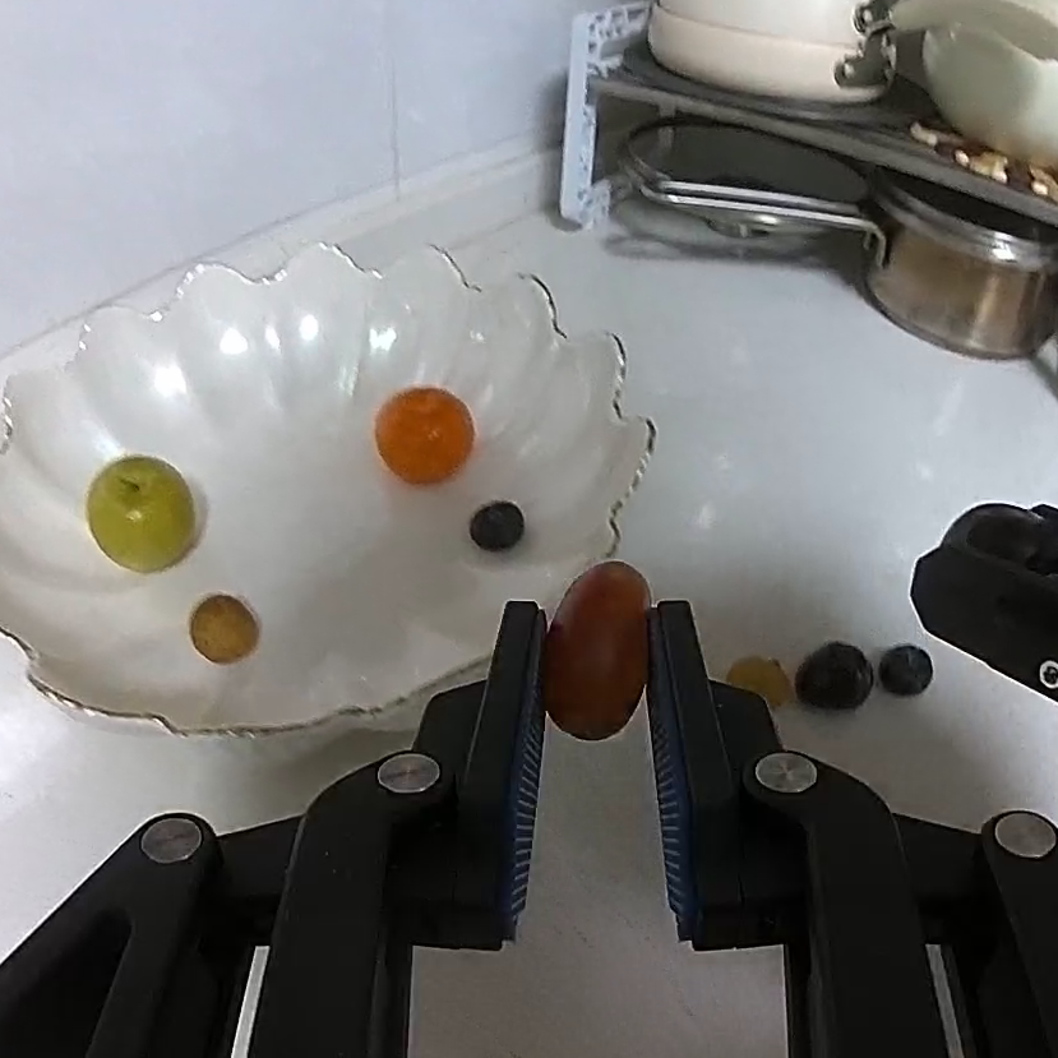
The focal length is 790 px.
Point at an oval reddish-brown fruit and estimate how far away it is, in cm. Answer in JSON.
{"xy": [599, 665], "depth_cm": 11.3}
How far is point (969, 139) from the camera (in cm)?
44.9
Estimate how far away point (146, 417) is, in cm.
34.2
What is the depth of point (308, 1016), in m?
0.04
